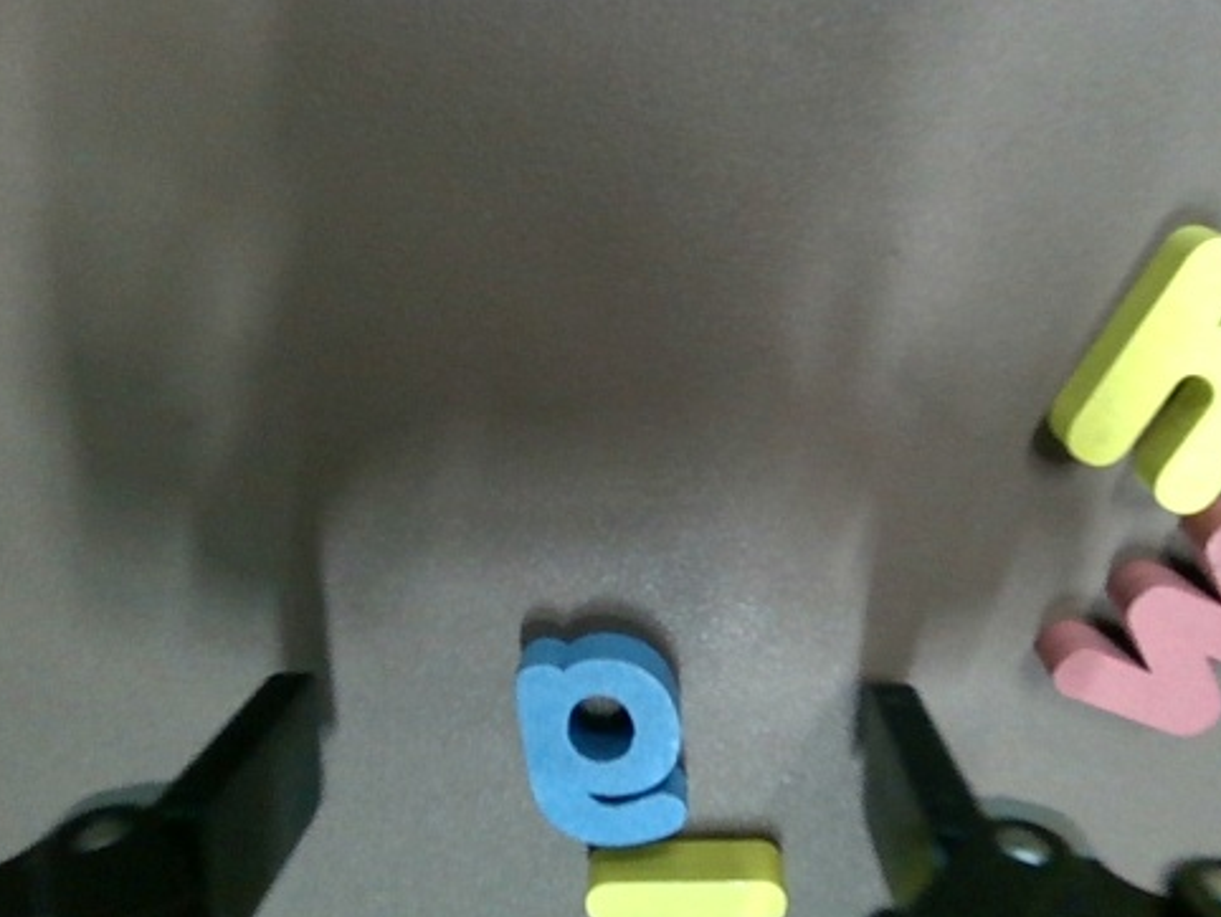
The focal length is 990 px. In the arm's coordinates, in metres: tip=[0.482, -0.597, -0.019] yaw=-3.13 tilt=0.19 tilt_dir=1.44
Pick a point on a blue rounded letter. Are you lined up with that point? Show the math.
Blue rounded letter: pixel (599, 738)
Going straight down, the gripper lands at: (594, 736)
Offset right in the image ≈ 0.003 m
Offset up in the image ≈ 0.011 m
Image right, in the arm's axes = (cos(yaw), sin(yaw)) = (cos(-3.13), sin(-3.13)) = (-1.000, -0.012)
Image up, in the arm's axes = (-sin(yaw), cos(yaw)) = (0.012, -1.000)
Move = offset right × image right + offset up × image up = 0.003 × (-1.000, -0.012) + 0.011 × (0.012, -1.000) = (-0.003, -0.011) m
Target = tip + move = (0.482, -0.597) + (-0.003, -0.011) = (0.479, -0.608) m
Length of the move = √((-0.003)² + (-0.011)²) = 0.011 m
Lined up (within 0.02 m)? 0.011 < 0.02, so yes
